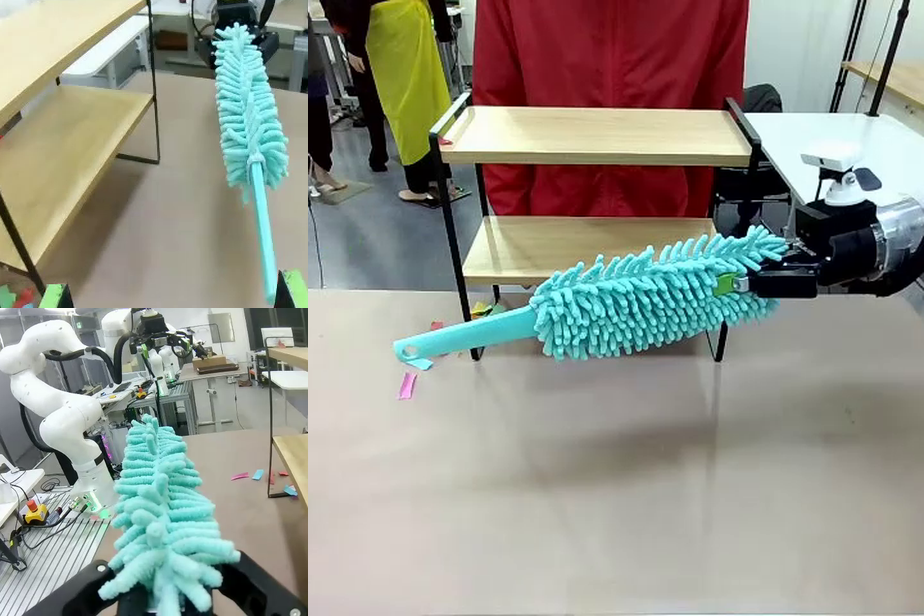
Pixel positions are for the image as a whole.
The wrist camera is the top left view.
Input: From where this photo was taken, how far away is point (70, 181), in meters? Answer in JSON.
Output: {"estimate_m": 0.495}
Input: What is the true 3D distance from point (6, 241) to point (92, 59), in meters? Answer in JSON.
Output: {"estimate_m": 0.914}
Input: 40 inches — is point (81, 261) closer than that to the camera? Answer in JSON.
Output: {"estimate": true}
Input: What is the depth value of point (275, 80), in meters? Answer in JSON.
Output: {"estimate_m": 3.030}
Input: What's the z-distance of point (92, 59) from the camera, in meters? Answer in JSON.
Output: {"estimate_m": 1.227}
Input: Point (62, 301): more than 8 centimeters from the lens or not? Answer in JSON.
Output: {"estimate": true}
